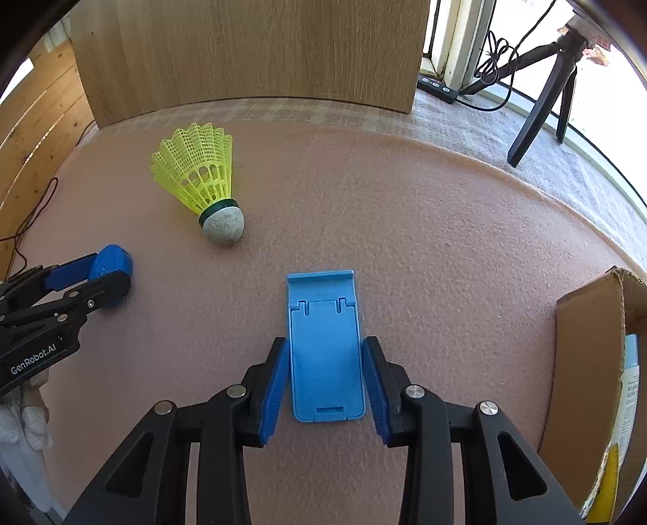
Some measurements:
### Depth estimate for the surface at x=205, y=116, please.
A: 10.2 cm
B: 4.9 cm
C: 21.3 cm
C

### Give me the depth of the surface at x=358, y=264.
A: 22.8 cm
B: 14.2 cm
B

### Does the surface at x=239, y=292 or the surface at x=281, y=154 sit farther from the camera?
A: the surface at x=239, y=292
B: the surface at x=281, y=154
B

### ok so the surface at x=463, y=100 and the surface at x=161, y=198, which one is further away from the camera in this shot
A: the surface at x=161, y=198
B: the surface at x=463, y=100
B

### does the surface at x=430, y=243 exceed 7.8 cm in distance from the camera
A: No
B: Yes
B

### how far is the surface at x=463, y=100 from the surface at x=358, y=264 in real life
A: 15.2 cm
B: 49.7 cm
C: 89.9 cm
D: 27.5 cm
D

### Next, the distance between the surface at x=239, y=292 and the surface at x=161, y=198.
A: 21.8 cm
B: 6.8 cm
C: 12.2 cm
C

